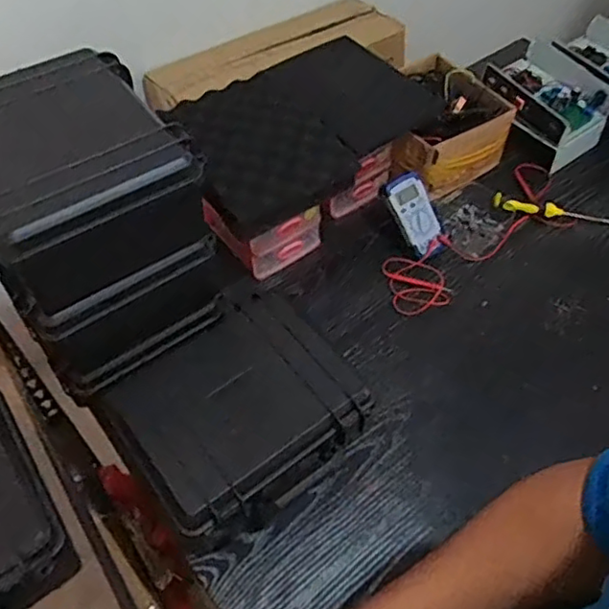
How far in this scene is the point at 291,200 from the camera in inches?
33.18

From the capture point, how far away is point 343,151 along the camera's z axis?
879mm

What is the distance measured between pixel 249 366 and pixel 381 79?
0.578 meters

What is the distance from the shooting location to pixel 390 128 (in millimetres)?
1129

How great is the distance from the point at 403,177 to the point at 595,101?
0.467 meters

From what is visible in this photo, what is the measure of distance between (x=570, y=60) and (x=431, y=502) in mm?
891

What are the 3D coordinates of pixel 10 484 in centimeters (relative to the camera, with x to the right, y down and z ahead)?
(-28.6, 17.5, 62.6)

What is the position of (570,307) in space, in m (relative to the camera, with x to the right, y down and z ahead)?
(0.422, 0.004, 0.985)

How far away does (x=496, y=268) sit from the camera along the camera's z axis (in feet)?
3.422

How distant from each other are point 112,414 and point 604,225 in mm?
864

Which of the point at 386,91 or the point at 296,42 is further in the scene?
the point at 296,42

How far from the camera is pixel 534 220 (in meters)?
1.080

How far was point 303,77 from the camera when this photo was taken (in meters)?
1.122

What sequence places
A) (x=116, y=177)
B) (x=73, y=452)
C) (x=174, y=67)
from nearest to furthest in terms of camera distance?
1. (x=116, y=177)
2. (x=73, y=452)
3. (x=174, y=67)

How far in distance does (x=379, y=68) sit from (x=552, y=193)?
1.286 ft

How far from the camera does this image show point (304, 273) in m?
1.010

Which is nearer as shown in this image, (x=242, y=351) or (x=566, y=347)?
(x=242, y=351)

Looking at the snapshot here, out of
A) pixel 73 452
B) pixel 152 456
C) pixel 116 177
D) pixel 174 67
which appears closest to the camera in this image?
pixel 116 177

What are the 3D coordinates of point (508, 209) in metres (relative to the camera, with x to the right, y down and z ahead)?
(0.359, -0.167, 1.084)

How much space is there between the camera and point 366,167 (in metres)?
1.062

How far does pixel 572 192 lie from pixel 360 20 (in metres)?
0.703

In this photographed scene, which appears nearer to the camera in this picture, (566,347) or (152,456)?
(152,456)

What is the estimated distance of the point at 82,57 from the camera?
74.1 cm
